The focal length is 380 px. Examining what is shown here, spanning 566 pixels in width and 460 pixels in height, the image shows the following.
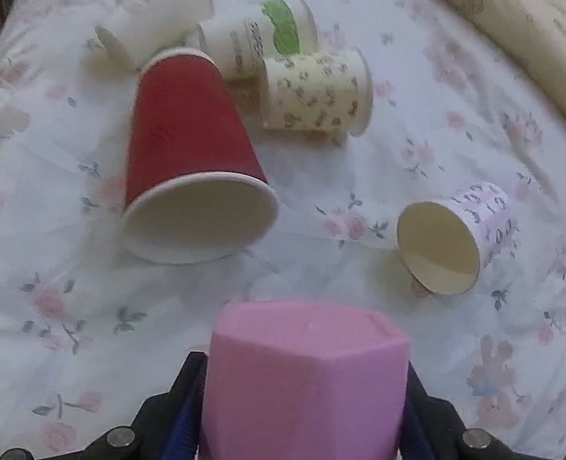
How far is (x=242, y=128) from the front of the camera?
0.218 metres

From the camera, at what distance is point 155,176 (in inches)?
6.82

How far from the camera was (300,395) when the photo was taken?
7.2cm

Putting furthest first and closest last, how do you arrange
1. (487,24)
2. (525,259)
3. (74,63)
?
1. (487,24)
2. (525,259)
3. (74,63)

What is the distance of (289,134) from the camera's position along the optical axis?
0.294 metres

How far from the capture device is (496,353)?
0.852ft

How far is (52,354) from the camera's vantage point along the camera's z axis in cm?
19.5

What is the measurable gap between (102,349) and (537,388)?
0.332m

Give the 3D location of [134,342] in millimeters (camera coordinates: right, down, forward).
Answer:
(-90, 66, 211)

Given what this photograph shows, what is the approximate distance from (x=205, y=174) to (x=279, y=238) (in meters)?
0.100

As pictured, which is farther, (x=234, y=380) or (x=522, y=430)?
(x=522, y=430)

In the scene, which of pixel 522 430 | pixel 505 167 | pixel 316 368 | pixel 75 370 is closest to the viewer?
pixel 316 368

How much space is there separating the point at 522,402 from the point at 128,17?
432 millimetres

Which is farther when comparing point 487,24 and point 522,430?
point 487,24

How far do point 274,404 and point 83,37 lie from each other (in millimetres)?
343

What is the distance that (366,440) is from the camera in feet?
0.245

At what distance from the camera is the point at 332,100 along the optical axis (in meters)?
0.253

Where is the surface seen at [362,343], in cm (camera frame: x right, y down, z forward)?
(1.7, 2.4, 7.9)

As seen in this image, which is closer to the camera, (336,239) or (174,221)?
(174,221)

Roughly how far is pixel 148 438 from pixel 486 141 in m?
0.393

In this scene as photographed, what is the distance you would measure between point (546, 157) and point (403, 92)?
18.3 cm

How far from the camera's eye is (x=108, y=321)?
214 mm

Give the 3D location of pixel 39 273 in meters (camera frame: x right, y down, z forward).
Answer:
(-0.155, 0.024, 0.207)
